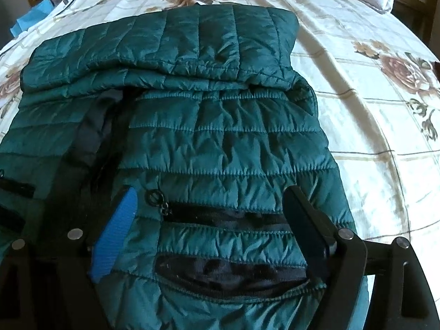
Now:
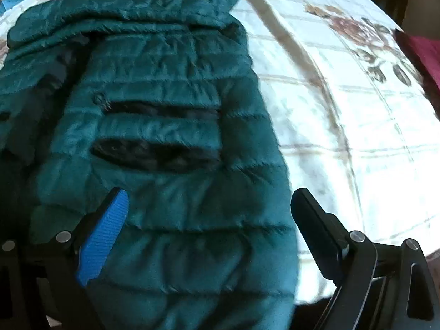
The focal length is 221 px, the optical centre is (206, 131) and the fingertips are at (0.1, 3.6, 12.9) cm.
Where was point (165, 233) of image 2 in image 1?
out of view
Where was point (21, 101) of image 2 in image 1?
[48, 178]
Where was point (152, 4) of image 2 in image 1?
[202, 54]
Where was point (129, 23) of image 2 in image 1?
[173, 78]
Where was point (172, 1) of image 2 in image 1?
[227, 52]
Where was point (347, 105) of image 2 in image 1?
[409, 179]
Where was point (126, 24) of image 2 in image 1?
[171, 79]
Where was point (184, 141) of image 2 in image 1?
[270, 260]
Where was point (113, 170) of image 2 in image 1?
[191, 298]
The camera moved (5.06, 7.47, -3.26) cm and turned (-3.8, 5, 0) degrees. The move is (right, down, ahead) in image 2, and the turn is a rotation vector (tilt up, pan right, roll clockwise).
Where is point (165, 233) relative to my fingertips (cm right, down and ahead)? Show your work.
Same point in image 1: out of view, so can't triangulate
Estimated depth ≈ 12.9 cm
Right of the camera ≈ -2.6 cm
Down from the camera ≈ 6.6 cm
Offset = (right, down, depth) − fingertips = (-2.6, 6.6, 12.9) − (0.1, 3.6, 12.9) = (-2.7, 3.0, 0.0) cm
If I closed now, would that point be between the fingertips? no
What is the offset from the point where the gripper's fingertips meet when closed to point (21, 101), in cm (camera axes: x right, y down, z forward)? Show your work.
Same point in image 1: (48, 178)
Lens distortion: too large to triangulate
Estimated depth ≈ 20.1 cm
Right of the camera ≈ -23.0 cm
Down from the camera ≈ -3.6 cm
Offset = (right, down, depth) − fingertips = (-23.0, -3.6, 20.1) − (0.1, 3.6, 12.9) = (-23.1, -7.2, 7.2) cm
If I closed now, would that point be between the fingertips? no
